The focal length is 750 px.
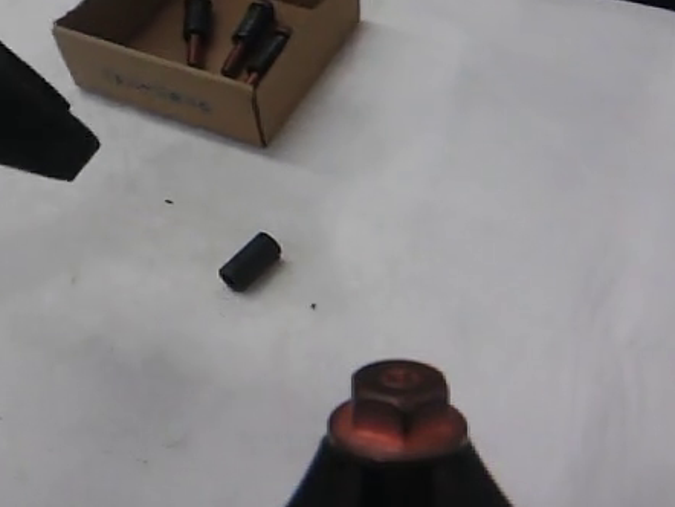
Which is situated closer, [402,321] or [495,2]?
[402,321]

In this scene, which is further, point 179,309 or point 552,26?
point 552,26

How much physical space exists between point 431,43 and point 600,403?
0.934 ft

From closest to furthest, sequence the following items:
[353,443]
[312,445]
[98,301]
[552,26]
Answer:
[353,443], [312,445], [98,301], [552,26]

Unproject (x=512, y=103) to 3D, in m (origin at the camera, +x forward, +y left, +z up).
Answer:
(0.495, -0.117, 0.101)

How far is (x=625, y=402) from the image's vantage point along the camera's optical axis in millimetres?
374

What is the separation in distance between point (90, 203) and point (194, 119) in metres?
0.085

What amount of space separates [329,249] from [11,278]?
0.180 meters

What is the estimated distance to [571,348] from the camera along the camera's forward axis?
0.392 metres

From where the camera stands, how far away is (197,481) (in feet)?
1.208

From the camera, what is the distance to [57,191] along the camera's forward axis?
1.565 ft

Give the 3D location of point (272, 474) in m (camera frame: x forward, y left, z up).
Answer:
(0.367, 0.031, -0.107)

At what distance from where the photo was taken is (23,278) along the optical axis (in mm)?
442

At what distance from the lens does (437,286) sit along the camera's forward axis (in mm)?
420

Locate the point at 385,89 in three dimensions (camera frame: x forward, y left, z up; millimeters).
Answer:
(510, -33, 112)

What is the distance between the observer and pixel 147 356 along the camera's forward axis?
1.340 ft

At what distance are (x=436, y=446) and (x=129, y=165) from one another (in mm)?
422

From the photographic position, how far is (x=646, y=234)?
0.430 metres

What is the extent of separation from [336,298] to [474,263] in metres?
0.082

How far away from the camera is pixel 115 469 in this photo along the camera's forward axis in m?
0.375

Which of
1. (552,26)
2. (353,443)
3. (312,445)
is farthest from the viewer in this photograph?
(552,26)

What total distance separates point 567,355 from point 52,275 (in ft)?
0.956

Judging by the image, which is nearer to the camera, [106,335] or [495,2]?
[106,335]
